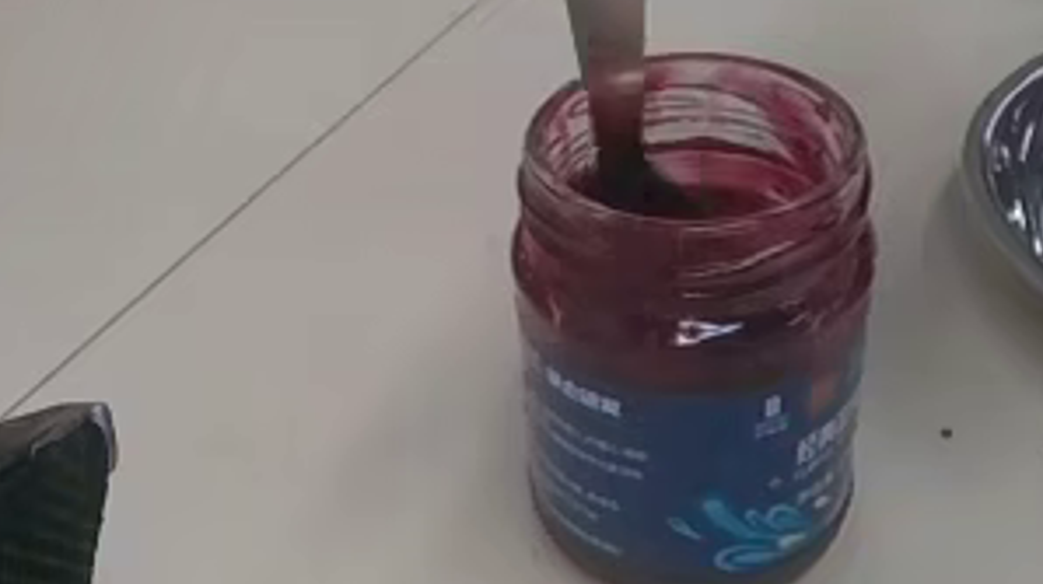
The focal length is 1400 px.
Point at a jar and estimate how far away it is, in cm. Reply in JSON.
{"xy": [691, 333], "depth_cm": 19.7}
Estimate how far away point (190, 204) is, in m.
0.35
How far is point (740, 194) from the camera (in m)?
0.21
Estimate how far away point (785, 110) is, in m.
0.21
